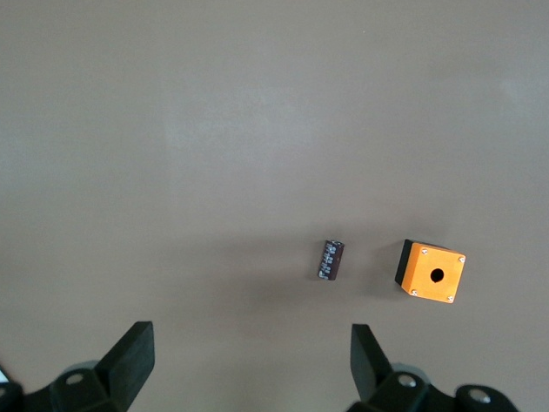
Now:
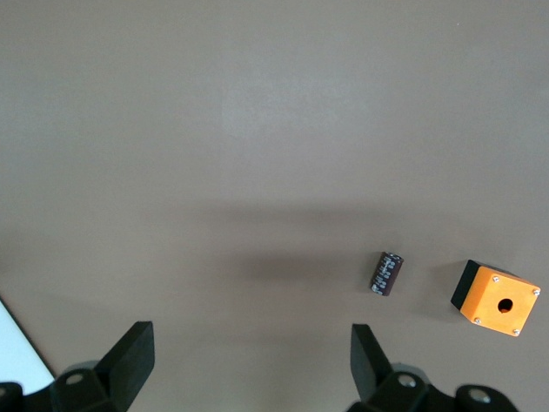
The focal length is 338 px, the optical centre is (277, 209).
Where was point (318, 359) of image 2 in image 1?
[279, 349]
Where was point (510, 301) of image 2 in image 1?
[440, 271]
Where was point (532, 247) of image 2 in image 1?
[460, 222]
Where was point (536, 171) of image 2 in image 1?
[452, 152]
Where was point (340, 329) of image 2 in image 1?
[297, 318]
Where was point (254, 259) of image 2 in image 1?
[208, 259]
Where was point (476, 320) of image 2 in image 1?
[413, 292]
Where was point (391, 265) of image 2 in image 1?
[333, 250]
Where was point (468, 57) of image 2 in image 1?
[377, 58]
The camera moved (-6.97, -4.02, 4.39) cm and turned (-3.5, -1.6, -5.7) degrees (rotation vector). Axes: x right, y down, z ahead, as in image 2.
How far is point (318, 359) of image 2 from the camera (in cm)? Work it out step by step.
Match in image 1: (279, 349)
Lens distortion: small
Without the rotation = (279, 349) rotated by (3.5, 1.6, 5.7) degrees = (276, 325)
Shift in x = 276 - 318 = -42 px
Pixels from centre = 276 - 277 = -1 px
Depth = (focal length · move right - pixels from centre · move ahead) / shift = (338 · (-6.97) - (-1) · 4.39) / (-42) = (-2355.86 - (-4.39)) / (-42) = -2351.47 / (-42) = 56.0 cm
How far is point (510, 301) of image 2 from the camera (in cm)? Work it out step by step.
Match in image 1: (440, 271)
Lens distortion: small
Without the rotation = (440, 271) rotated by (3.5, 1.6, 5.7) degrees = (444, 267)
Shift in x = 444 - 510 = -66 px
Pixels from centre = 444 - 277 = 167 px
Depth = (focal length · move right - pixels from centre · move ahead) / shift = (338 · (-6.97) - 167 · 4.39) / (-66) = (-2355.86 - 733.13) / (-66) = -3088.99 / (-66) = 46.8 cm
